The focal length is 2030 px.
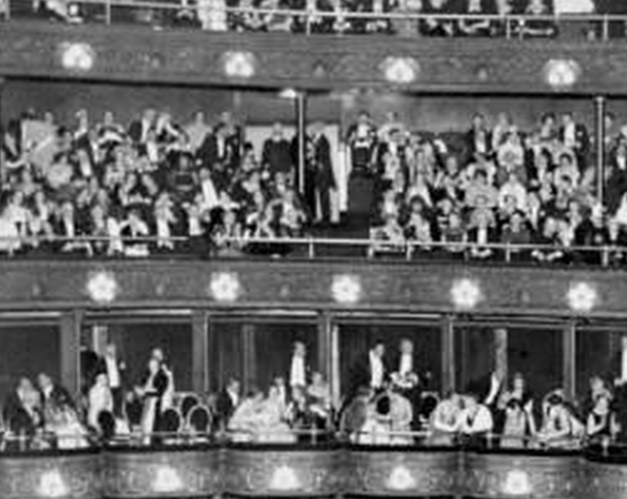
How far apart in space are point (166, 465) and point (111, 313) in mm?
3744

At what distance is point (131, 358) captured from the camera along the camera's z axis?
132 ft

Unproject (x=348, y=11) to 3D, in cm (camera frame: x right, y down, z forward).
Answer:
(68, -457, 3931)

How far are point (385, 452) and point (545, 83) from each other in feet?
25.6

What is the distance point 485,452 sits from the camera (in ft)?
121

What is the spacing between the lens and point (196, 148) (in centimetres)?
3944

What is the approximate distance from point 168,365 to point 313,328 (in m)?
2.97

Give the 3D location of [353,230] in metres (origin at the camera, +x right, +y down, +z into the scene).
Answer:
(0.78, -0.36, 39.66)

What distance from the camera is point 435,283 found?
38.3 meters

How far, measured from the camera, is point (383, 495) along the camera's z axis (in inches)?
1472

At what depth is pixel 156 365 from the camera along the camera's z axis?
37.4 metres

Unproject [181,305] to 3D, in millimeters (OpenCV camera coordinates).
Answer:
(-2494, 1066, 38478)

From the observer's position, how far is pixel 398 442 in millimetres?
37290

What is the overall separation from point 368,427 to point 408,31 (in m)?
7.84

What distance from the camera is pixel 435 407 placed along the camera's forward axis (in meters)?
37.7

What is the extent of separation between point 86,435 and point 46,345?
3.01m

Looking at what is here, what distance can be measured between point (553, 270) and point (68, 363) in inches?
376

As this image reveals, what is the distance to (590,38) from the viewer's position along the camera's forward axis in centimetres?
3884
